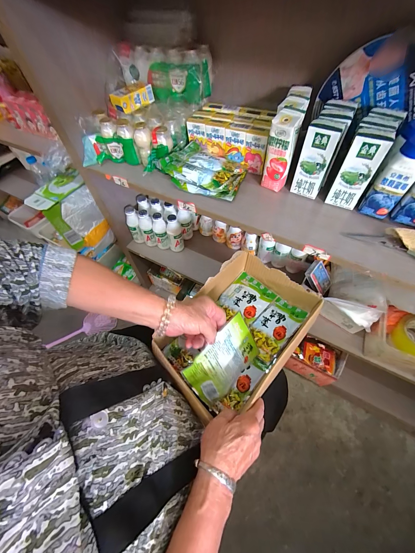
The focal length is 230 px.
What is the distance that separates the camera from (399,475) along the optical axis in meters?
0.77

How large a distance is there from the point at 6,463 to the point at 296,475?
960 mm

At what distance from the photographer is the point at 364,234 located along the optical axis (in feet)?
1.35

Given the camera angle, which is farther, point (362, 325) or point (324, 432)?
point (324, 432)

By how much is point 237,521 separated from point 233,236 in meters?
0.92

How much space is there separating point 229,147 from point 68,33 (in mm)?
378

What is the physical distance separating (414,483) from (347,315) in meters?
0.71

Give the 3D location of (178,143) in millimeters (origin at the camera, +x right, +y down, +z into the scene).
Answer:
(-66, -306, 520)

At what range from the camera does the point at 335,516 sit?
0.73 metres

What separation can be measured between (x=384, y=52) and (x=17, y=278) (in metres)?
0.60

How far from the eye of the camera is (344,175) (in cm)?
40.4

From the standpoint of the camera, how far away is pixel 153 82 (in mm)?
515

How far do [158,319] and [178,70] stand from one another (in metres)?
0.51

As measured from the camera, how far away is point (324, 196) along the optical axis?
0.46 meters

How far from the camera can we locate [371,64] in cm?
36.1

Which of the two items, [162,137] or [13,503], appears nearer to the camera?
[13,503]

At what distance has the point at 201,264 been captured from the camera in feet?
2.63

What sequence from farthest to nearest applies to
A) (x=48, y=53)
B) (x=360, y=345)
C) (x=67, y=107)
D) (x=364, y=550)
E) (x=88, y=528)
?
(x=364, y=550) → (x=360, y=345) → (x=67, y=107) → (x=48, y=53) → (x=88, y=528)

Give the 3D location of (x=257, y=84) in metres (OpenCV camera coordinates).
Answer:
(0.113, -0.435, 0.511)

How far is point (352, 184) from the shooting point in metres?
0.41

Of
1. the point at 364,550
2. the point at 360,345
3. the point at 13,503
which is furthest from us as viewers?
the point at 364,550

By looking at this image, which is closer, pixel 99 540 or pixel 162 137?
pixel 99 540

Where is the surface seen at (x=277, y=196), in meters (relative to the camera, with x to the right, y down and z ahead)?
(0.150, -0.172, 0.486)
